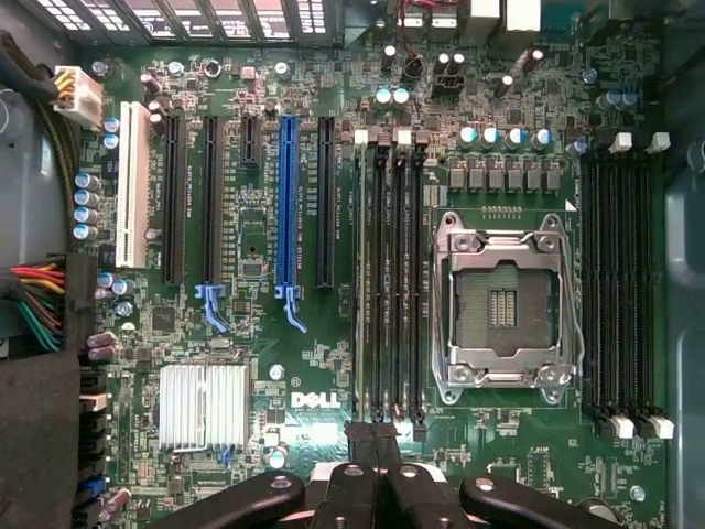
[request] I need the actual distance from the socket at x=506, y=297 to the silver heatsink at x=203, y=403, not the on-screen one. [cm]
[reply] ~17.1 cm
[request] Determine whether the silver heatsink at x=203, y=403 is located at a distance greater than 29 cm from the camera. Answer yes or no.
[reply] no
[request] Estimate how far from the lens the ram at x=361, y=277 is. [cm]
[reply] ~23.4 cm
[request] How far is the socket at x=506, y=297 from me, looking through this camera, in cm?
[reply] ~23.5 cm
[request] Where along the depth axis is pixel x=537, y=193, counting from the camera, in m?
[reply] ~0.239 m
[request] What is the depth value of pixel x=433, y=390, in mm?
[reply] ~235 mm
